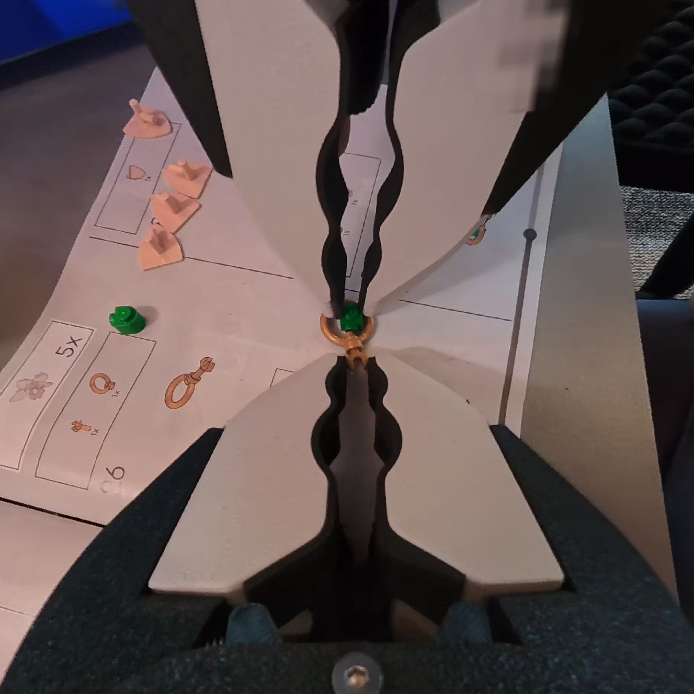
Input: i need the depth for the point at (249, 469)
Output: 8.3 centimeters
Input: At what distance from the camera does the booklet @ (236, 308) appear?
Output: 15.8 centimeters
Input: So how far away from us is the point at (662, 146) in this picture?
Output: 22.4 centimeters
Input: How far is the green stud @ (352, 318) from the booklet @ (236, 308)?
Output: 4.4 centimeters
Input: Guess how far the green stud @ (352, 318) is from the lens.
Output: 14.8 centimeters
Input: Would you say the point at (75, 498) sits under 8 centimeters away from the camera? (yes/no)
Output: no
